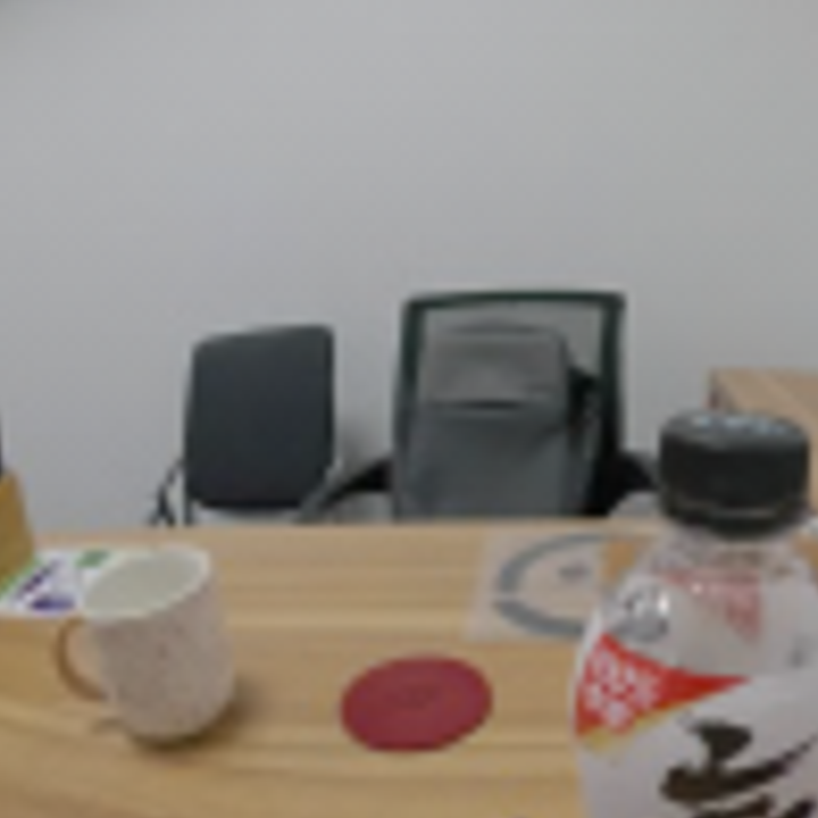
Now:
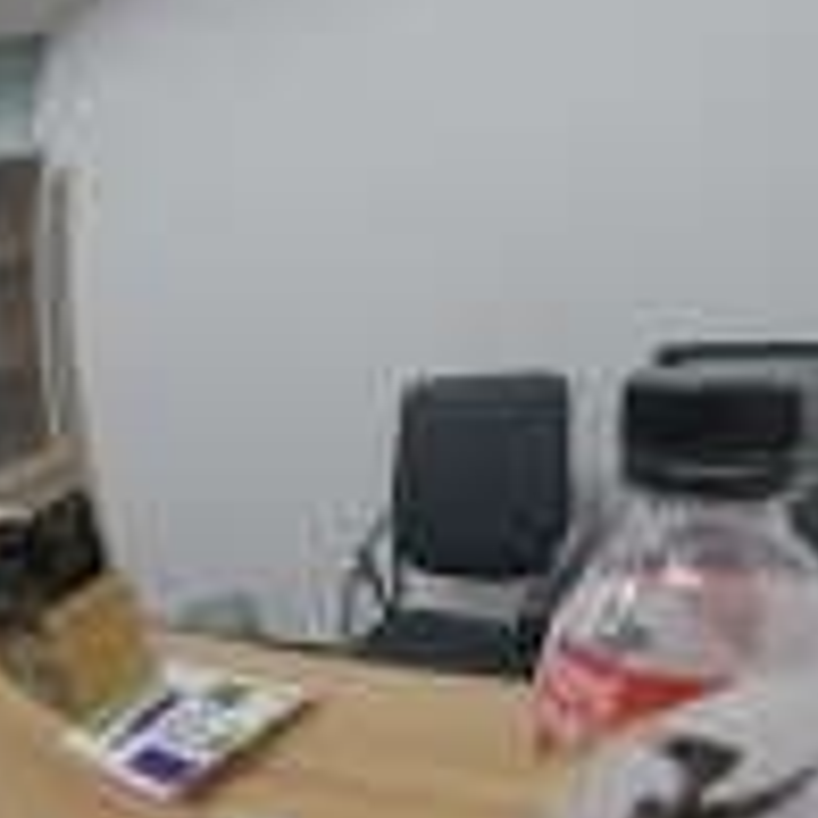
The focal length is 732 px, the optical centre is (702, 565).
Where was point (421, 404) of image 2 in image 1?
[209, 360]
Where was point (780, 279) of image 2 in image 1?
[517, 238]
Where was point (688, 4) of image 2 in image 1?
out of view
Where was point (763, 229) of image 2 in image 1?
[505, 195]
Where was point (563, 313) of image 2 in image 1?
[329, 273]
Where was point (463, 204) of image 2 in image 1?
[250, 178]
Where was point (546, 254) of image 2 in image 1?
[318, 221]
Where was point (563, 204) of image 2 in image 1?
[335, 177]
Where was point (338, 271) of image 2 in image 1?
[140, 243]
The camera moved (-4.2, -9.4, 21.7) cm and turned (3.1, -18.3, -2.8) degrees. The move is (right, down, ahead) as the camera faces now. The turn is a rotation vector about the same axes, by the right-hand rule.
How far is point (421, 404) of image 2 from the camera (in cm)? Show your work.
In image 1: (209, 360)
Lens distortion: too large to triangulate
Depth ≈ 132.9 cm
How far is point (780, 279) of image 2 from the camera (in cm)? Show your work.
In image 1: (517, 238)
Lens distortion: too large to triangulate
Depth ≈ 135.8 cm
